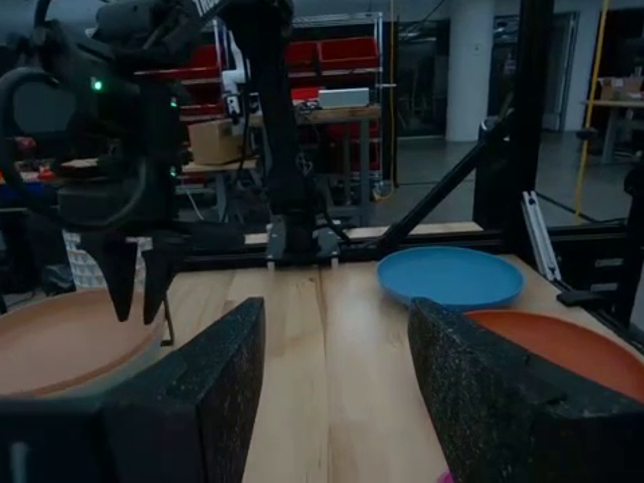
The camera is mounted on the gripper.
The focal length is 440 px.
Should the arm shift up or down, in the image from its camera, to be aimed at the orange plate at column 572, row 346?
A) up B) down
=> B)
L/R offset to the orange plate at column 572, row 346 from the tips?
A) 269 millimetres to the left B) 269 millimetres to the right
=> B)
